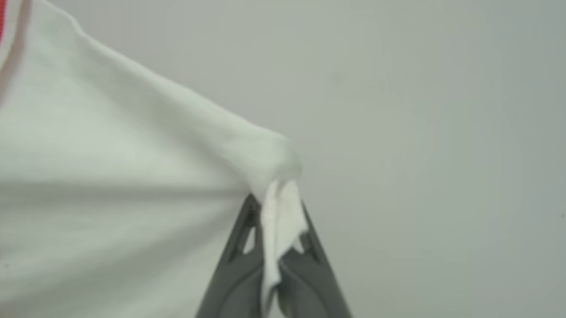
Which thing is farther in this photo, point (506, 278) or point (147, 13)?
point (506, 278)

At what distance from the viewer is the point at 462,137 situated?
304mm

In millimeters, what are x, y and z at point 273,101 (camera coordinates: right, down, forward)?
(-7, -43, 292)

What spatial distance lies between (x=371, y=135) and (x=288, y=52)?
0.088m

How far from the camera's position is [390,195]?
1.021ft

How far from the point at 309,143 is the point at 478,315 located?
0.708 feet

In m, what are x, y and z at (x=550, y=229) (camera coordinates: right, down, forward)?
(0.219, 0.057, 0.321)

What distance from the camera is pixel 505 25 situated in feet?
0.948

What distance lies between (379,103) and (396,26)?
0.055 metres

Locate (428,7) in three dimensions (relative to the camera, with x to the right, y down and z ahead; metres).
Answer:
(0.104, -0.108, 0.288)

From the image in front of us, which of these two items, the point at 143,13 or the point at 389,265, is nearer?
the point at 143,13

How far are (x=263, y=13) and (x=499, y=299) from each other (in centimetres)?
30.5

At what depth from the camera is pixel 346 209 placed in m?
0.314

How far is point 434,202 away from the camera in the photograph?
31.4 cm

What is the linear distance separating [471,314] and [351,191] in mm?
159

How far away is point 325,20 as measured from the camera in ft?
0.939

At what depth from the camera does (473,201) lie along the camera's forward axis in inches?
12.37

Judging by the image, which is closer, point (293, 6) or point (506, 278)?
point (293, 6)

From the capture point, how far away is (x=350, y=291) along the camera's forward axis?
0.333m

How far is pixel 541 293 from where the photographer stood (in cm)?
33.4

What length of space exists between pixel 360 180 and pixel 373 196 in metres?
0.017
